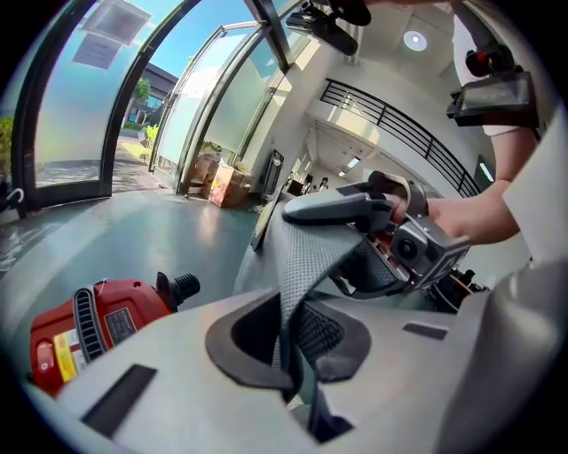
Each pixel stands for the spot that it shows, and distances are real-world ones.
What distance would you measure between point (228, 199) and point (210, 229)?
26.89 inches

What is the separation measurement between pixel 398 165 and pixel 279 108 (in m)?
3.270

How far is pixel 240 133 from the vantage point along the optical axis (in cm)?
180.2

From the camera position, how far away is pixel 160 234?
723mm

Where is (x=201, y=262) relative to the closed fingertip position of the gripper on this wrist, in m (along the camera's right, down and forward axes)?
(-0.519, 0.176, 0.632)

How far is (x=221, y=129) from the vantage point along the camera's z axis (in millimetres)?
1445

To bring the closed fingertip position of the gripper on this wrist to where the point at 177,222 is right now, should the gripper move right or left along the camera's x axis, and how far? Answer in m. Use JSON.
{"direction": "left", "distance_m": 0.875}

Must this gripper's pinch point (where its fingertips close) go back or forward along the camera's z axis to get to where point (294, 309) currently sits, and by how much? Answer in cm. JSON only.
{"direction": "back", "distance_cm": 2.5}

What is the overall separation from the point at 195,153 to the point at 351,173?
210.15 inches

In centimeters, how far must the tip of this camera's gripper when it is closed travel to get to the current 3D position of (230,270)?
82.0

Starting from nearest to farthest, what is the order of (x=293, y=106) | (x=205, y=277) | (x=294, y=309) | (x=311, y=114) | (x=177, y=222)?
(x=294, y=309) → (x=205, y=277) → (x=177, y=222) → (x=293, y=106) → (x=311, y=114)

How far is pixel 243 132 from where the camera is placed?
1841mm

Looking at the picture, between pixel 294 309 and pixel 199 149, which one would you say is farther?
pixel 199 149

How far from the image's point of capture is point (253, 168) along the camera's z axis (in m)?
2.124

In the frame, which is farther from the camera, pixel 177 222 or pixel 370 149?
pixel 370 149

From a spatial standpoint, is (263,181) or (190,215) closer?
(190,215)

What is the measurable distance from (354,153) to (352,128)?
1493 millimetres

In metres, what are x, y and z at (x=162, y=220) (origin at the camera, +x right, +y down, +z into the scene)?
(-0.950, -0.038, 0.849)

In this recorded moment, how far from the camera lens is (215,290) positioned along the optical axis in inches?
24.47

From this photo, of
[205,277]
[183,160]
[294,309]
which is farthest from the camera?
[183,160]

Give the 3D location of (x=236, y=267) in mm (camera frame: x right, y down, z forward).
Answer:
(-319, 287, 863)

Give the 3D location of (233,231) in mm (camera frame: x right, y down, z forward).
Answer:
(-480, 65, 1252)

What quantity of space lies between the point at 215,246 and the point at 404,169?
448.6 cm

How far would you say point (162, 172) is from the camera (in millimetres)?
1280

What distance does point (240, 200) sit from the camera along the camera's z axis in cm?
196.4

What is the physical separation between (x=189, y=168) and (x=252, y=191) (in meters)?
1.359

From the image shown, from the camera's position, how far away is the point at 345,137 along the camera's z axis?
322.3 centimetres
